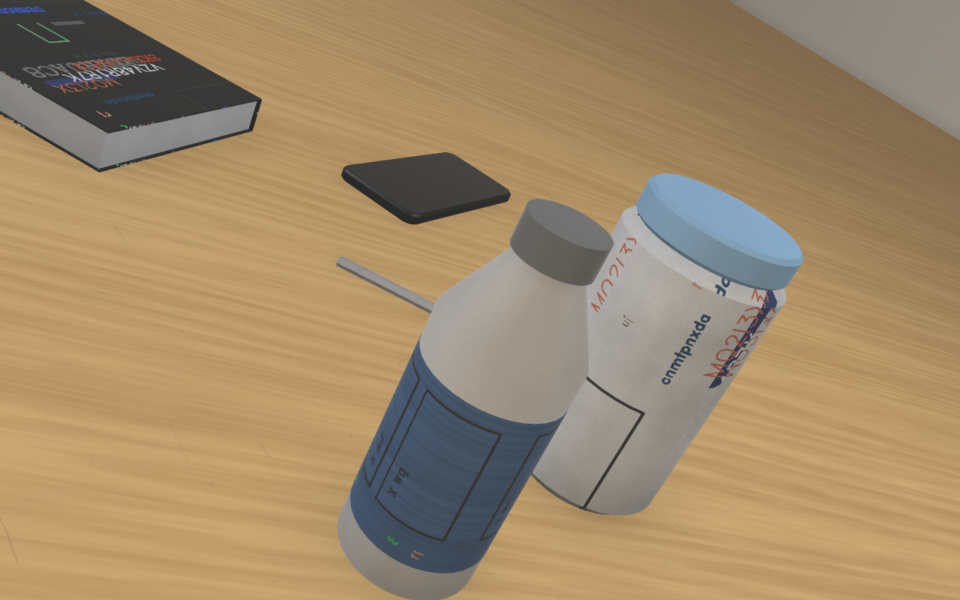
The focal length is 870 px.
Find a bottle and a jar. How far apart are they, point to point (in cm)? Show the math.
Bottle: at (475, 408), depth ≈ 27.2 cm
Jar: at (665, 339), depth ≈ 34.8 cm
Offset in the image plane ≈ 7.8 cm
Depth offset = 34.8 − 27.2 = 7.6 cm
Distance = √(offset in the image plane² + depth offset²) = √(7.8² + 7.6²) = 10.9 cm
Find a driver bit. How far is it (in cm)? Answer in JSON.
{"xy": [385, 284], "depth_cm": 49.0}
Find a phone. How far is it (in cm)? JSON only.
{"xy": [425, 186], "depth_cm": 62.8}
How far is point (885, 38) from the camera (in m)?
3.588
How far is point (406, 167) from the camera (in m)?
0.643
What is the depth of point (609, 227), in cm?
74.3
